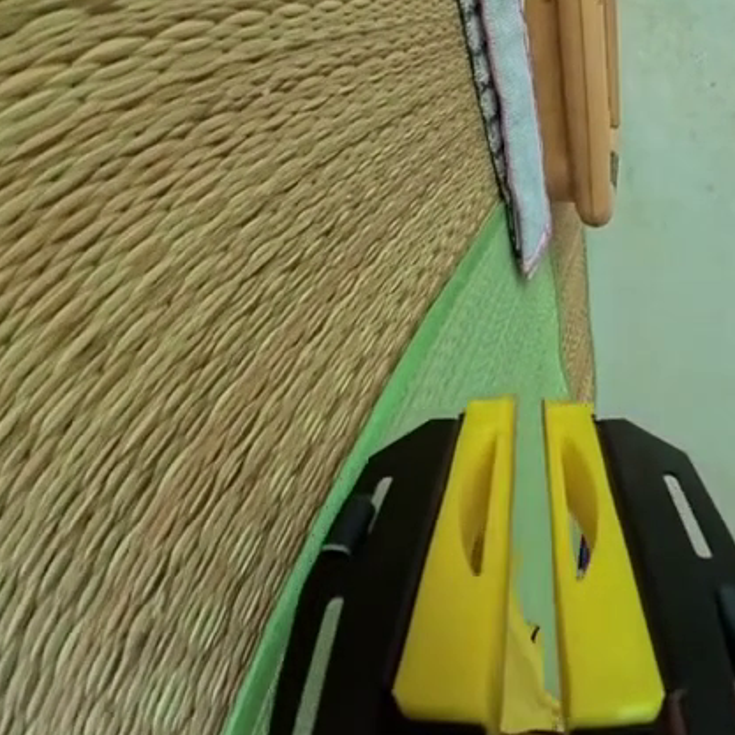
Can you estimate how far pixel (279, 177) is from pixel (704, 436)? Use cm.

About 148.0 centimeters.

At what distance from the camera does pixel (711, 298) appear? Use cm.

About 96.5 centimeters.

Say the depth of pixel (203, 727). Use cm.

About 14.8 centimeters.

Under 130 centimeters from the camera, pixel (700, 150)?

Yes.

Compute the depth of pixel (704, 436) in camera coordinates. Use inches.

About 48.4 inches.

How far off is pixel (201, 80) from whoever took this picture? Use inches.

About 6.1 inches.

